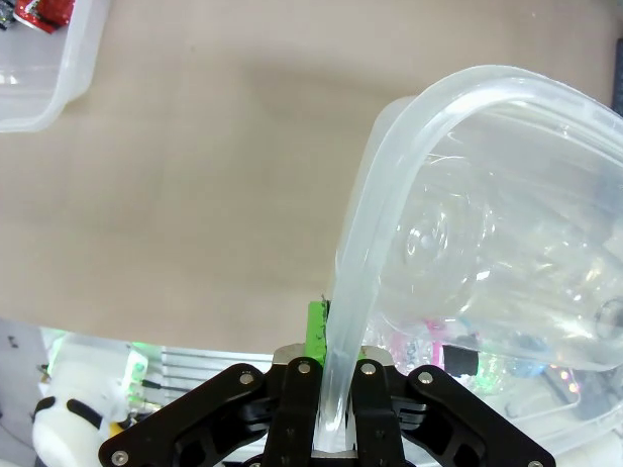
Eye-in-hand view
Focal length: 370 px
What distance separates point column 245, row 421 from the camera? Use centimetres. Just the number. 9.7
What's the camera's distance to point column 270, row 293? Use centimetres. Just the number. 40.9
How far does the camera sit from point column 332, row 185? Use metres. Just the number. 0.371
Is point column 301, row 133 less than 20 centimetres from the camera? no
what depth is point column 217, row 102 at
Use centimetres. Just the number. 31.9
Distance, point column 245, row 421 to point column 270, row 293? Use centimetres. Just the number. 31.4
